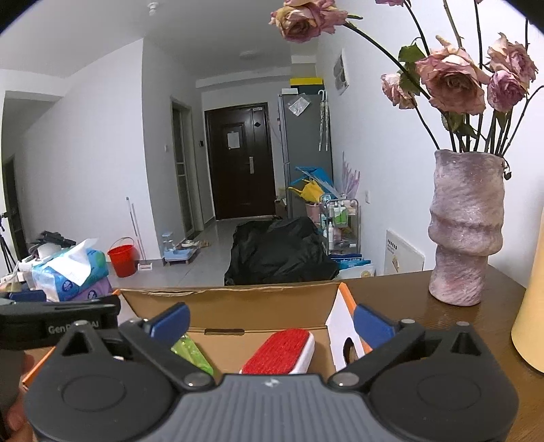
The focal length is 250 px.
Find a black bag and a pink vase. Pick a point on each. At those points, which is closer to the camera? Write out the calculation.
Black bag: pixel (272, 251), depth ≈ 143.3 cm
Pink vase: pixel (467, 207), depth ≈ 27.2 cm
Compare the depths: 27.2 < 143.3
Closer to the camera: pink vase
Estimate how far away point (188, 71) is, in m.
3.26
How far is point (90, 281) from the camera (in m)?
0.36
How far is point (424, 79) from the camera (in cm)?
16.8
